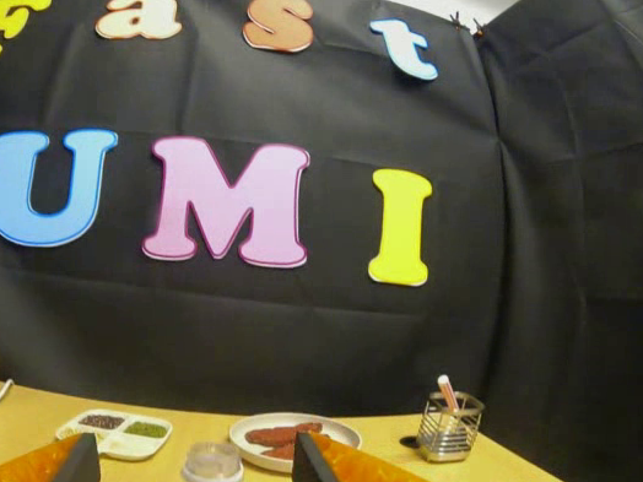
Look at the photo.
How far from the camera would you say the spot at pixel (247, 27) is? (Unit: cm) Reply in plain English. Roughly 92.6cm.
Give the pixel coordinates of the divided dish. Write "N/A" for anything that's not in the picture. (115, 433)
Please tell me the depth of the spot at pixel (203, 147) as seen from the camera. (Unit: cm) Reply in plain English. Estimated at 82.1cm.
